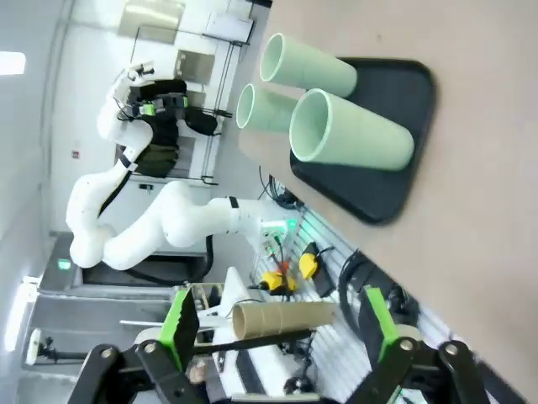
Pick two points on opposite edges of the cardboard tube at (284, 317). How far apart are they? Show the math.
True size ≈ 7.2 cm
Endpoints: (284, 302), (285, 332)
Apparent size = √((285 - 284)² + (332 - 302)²) = 30 px
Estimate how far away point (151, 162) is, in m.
3.832
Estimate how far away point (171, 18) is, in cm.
334.8
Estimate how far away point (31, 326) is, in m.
2.454
